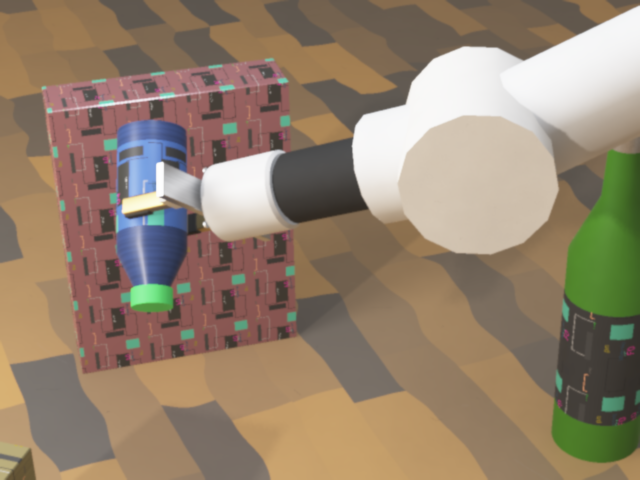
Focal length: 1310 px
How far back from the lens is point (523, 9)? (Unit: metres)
I'd say 2.06m.
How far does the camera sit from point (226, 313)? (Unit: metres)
The depth is 1.26m.
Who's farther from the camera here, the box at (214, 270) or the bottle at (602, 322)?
That's the box.
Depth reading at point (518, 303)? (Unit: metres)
Looks like 1.34m.
